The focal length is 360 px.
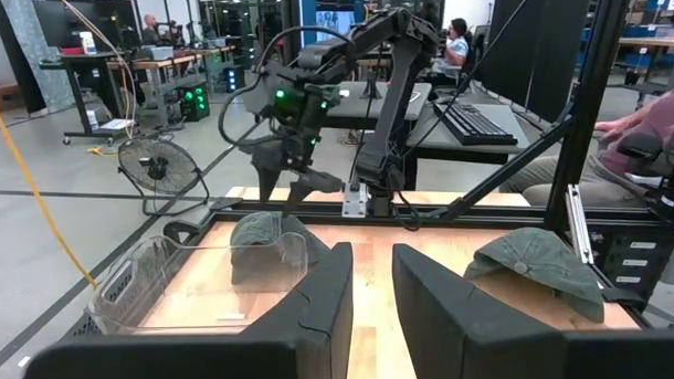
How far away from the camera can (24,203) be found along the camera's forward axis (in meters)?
2.758

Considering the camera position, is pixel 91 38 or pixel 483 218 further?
pixel 91 38

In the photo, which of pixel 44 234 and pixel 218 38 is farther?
pixel 218 38

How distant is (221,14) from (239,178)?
11.658 feet

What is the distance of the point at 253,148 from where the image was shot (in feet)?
1.826

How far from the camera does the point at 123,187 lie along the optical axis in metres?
3.023

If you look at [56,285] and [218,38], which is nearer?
[56,285]

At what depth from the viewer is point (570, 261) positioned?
0.517 metres

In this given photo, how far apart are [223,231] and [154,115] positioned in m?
4.689

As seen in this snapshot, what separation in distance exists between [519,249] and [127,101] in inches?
194.92

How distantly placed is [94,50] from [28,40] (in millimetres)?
1251

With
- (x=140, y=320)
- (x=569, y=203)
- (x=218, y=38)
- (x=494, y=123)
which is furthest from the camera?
(x=218, y=38)

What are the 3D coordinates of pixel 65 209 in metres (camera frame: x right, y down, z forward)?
(-2.070, 0.152, 2.686)

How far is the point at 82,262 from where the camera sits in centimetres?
208.9

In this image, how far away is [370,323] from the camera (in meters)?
0.519

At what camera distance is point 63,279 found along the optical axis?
1.955m

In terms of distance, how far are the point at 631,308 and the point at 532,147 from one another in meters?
0.307

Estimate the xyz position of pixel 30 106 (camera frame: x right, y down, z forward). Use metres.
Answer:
(-4.113, -1.112, 4.721)

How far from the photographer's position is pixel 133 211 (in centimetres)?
264.5

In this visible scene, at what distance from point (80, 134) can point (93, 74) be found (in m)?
0.723

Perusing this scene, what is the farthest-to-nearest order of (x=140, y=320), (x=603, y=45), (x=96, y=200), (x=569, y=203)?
(x=96, y=200) > (x=569, y=203) > (x=603, y=45) > (x=140, y=320)

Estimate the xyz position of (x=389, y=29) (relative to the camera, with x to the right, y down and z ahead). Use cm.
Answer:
(9.2, -28.0, 62.5)

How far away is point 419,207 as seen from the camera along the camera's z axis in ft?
2.661
